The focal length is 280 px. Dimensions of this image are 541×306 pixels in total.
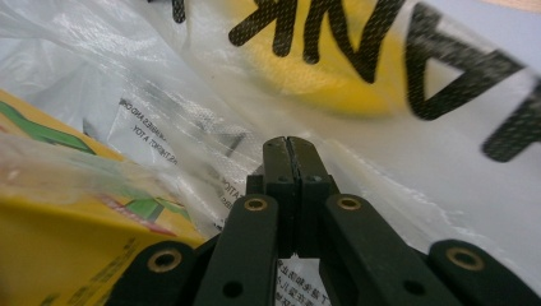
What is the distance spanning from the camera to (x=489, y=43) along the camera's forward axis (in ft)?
0.506

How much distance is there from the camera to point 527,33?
14.8cm

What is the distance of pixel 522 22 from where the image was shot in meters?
0.150

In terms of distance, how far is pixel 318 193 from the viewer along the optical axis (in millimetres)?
77

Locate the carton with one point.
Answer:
(63, 242)

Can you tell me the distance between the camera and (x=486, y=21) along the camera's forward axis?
15.5 cm
